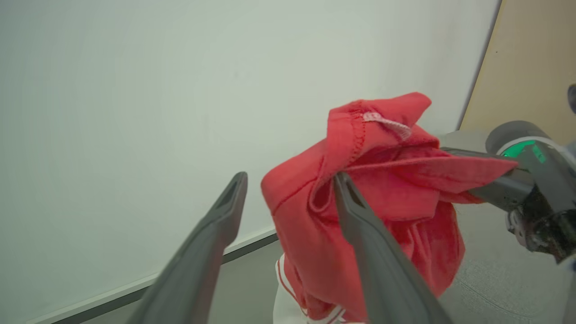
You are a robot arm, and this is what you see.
Prompt: From the camera, how far is the spot at 140,243? Answer in centimetres. Reply in plain English.
Response: Around 54.9 centimeters.

Prompt: How far is the spot at 80,105 from me, looking through this camera? Answer in centimetres. Reply in plain English.
Response: Around 38.7 centimeters.

Prompt: What depth does the camera see the spot at 250,31 at? Answer in centimetres. Reply in plain English.
Response: It's roughly 50.9 centimeters from the lens.

Prompt: From this vantage point, how far off is the spot at 258,78? Answer in centimetres. Reply in plain English.
Response: That's 56.5 centimeters.

Prompt: I'd like the distance from the camera to the spot at 244,272. Answer in centimetres. Reply in plain English.
Response: 71.5 centimeters from the camera.

Prompt: please estimate depth for the spot at 497,76
Answer in centimetres. Reply in plain English.
Response: That's 100.0 centimeters.

Prompt: What distance is the spot at 452,74 from the camera at? Answer in centimetres. Reply in plain English.
Response: It's about 111.0 centimeters away.

Prompt: The spot at 250,31 and the spot at 140,243: distance? Answer in centimetres. Reply in plain English.
Response: Best guess: 60.0 centimeters.

